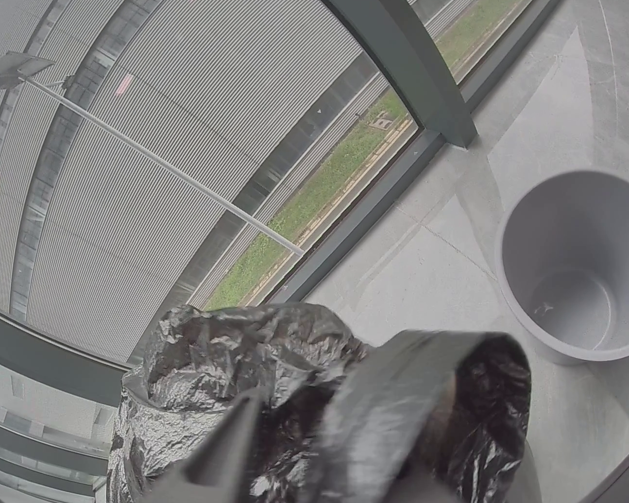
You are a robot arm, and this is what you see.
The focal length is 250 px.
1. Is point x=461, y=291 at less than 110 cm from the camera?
yes
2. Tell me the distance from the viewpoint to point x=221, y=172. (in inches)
About 23.0 in.
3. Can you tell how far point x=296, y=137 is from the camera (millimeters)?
622 mm.
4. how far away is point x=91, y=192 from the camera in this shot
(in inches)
I'd estimate 18.1 in.
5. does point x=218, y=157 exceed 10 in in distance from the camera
yes
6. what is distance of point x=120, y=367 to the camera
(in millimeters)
I'd say 758 mm.
